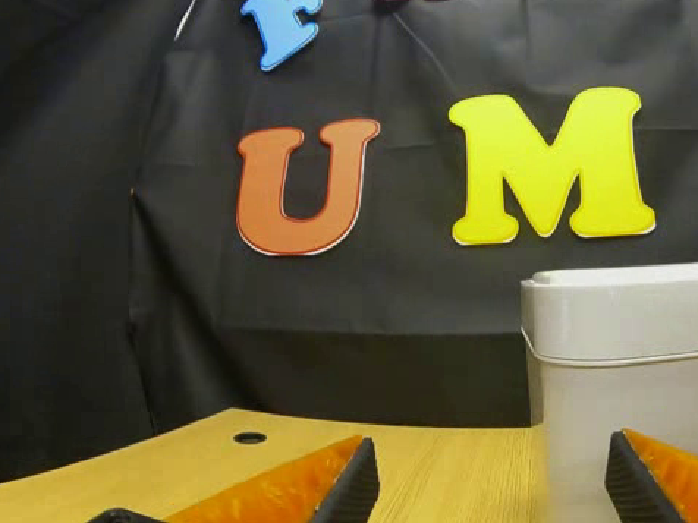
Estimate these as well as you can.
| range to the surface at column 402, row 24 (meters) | 0.83 |
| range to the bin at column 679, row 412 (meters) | 0.16 |
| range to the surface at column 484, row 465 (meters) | 0.51 |
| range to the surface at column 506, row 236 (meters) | 0.69 |
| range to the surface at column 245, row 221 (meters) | 0.87 |
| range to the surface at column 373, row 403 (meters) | 0.72 |
